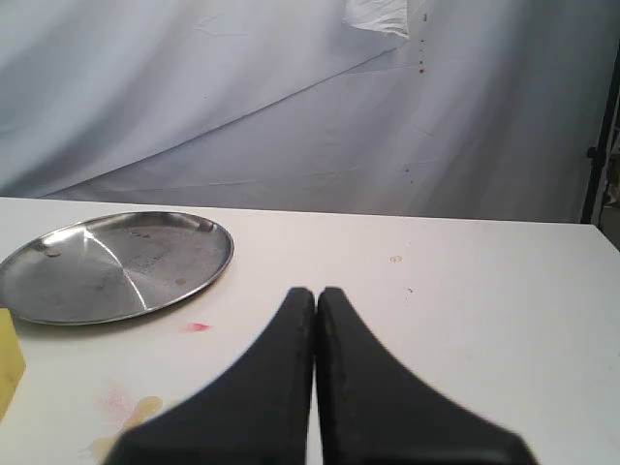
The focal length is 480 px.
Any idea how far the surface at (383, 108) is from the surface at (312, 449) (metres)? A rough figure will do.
Around 0.96 metres.
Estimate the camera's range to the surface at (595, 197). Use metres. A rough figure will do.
Around 1.19 metres.
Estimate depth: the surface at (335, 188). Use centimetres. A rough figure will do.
Around 127 centimetres.
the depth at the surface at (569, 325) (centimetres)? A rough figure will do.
Around 48 centimetres.
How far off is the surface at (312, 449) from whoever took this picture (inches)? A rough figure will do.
Around 14 inches.
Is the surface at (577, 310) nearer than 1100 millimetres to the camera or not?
Yes.
